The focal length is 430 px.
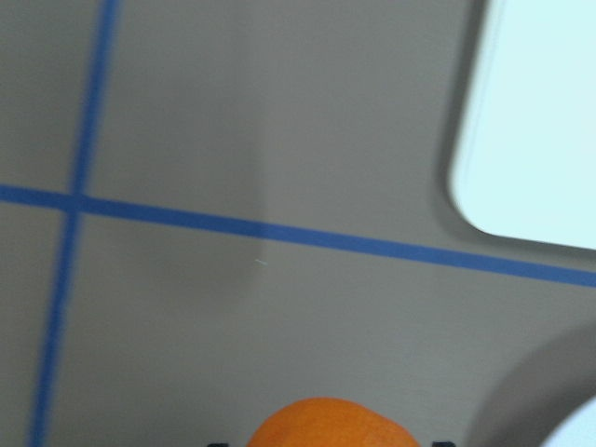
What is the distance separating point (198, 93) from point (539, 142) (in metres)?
0.208

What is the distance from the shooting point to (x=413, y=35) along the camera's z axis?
25.5 cm

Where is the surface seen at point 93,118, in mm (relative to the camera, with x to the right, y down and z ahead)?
(-115, -60, 243)

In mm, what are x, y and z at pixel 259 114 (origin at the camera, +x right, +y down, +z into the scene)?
(-23, -65, 252)

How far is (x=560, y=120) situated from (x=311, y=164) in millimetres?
158

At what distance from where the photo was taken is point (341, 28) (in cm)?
25.2

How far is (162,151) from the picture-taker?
24.8 centimetres

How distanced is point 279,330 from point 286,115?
12.8 centimetres

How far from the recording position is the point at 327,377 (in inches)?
10.55

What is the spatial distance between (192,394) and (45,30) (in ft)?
0.734

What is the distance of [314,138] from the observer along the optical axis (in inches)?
10.06

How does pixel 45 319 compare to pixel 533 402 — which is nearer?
pixel 45 319

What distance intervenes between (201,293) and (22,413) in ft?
0.412

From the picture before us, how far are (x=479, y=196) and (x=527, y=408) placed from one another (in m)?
0.142

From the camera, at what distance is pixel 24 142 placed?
0.241 metres

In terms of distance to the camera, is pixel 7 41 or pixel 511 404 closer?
pixel 7 41

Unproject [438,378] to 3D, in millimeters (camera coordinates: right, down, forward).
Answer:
(88, 96, 274)

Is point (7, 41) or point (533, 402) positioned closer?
point (7, 41)

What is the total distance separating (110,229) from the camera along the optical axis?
9.81 inches

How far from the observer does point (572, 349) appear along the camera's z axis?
0.281m

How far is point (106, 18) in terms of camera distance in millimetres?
239
